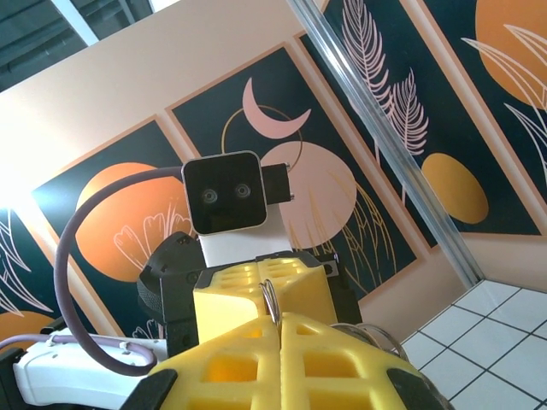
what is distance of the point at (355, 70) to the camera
79.0 cm
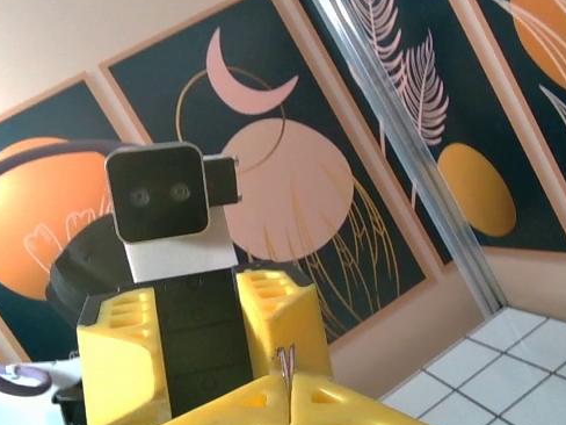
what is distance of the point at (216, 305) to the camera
20.6 cm
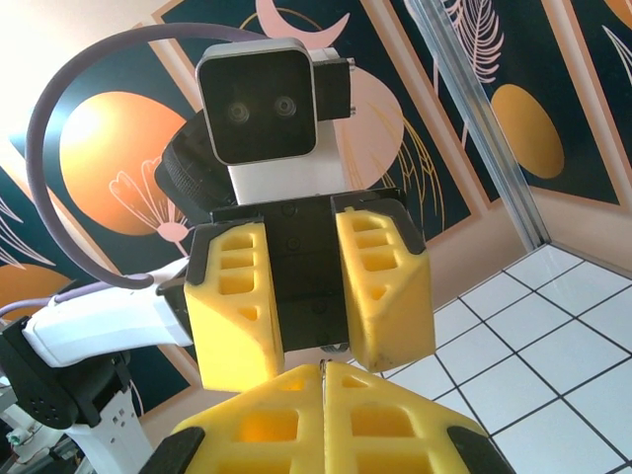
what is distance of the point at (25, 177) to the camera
70.4 cm
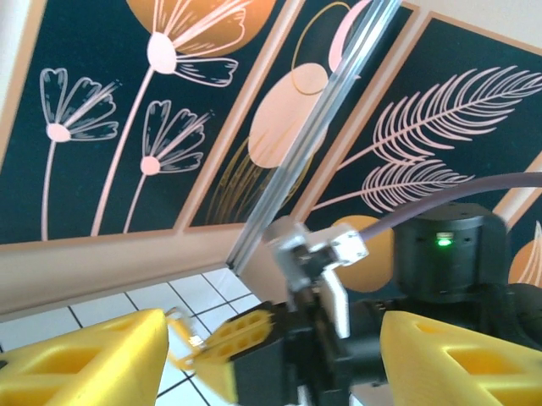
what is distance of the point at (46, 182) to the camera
41.7 cm
